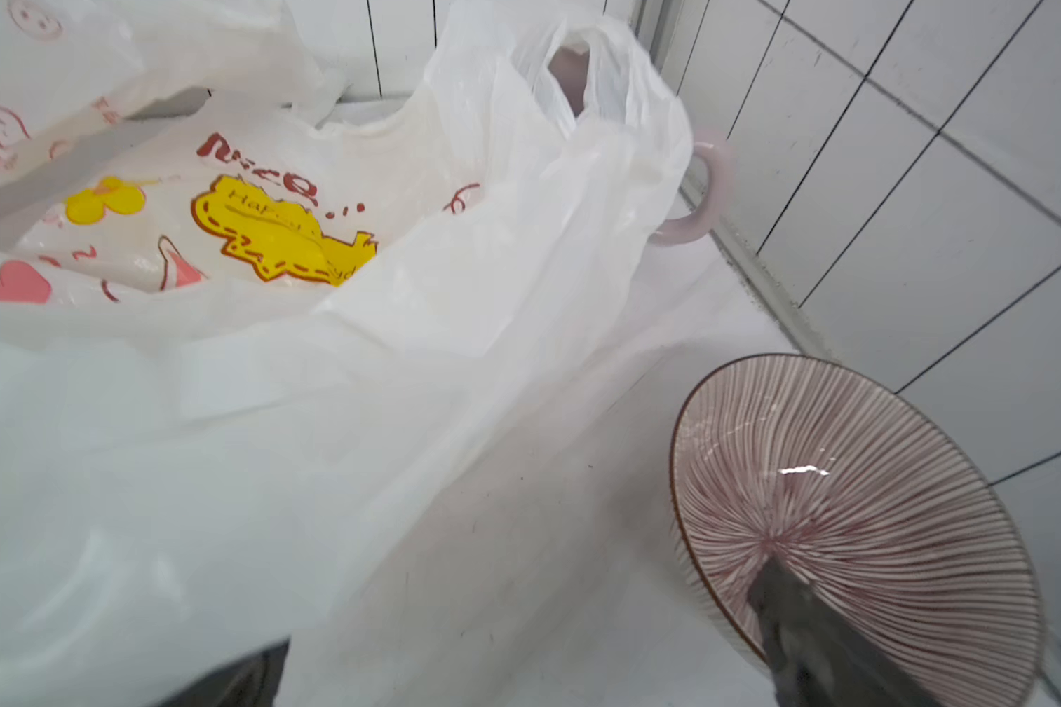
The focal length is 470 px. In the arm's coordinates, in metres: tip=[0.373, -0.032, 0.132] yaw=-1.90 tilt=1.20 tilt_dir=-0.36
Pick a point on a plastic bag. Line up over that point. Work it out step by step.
Plastic bag: pixel (27, 40)
Spot straight below the gripper: (503, 679)
Error right in the picture: about -0.185 m
Error up in the picture: about 0.161 m
Picture right, in the arm's axes = (cos(yaw), sin(yaw)) = (cos(-1.90), sin(-1.90)) = (-0.323, -0.946)
Picture up, in the arm's axes = (-sin(yaw), cos(yaw)) = (0.946, -0.323)
Move = error right * picture right + error up * picture up = -0.185 * (-0.323, -0.946) + 0.161 * (0.946, -0.323) = (0.212, 0.123) m
New position = tip + move = (0.373, -0.032) + (0.212, 0.123) = (0.585, 0.091) m
Distance to move = sqrt(0.212^2 + 0.123^2) = 0.245 m
Lined up before the move (within 0.02 m)? 0.245 >= 0.02, so no
